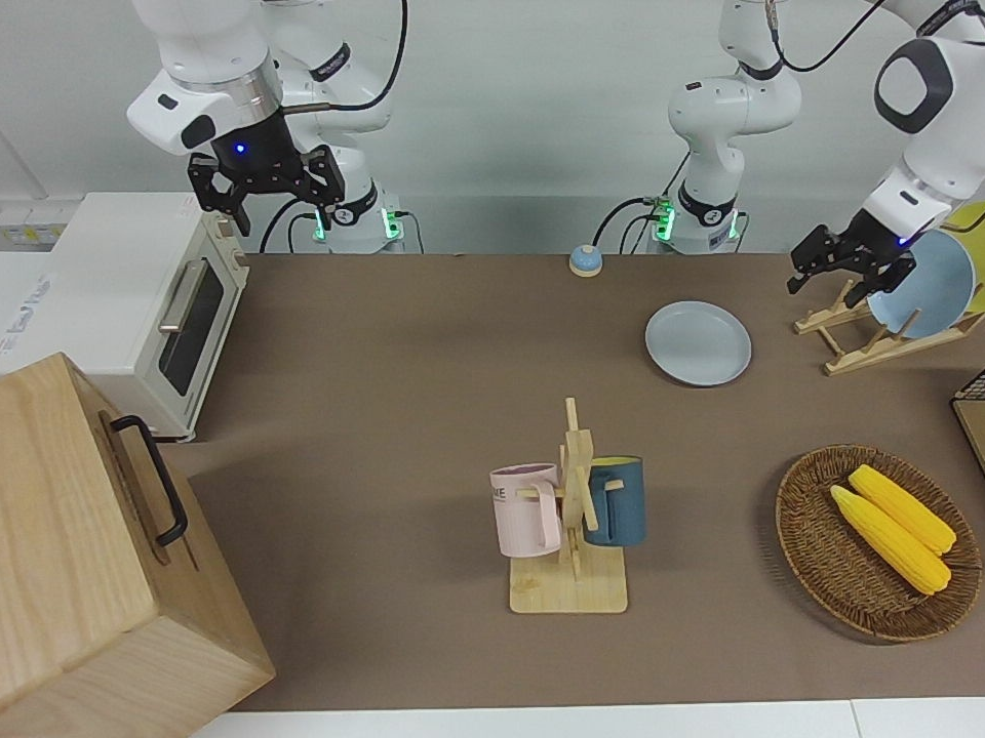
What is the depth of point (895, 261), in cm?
82.2
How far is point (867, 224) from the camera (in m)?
0.763
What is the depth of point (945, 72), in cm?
66.0
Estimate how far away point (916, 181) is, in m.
0.697
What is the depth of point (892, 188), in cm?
70.1
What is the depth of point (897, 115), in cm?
70.4
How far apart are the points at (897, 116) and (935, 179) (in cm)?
8.5
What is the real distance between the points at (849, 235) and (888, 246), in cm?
4.8
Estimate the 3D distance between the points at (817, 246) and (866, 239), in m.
0.055
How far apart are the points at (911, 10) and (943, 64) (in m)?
0.197
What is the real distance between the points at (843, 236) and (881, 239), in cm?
5.1
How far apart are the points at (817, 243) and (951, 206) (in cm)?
14.5
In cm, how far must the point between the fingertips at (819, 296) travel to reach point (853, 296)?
4.6
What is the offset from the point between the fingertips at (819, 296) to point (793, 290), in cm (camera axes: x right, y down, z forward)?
-4.5, -0.6, -2.3
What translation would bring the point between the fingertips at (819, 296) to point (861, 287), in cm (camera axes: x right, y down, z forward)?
5.0, -1.1, -1.8
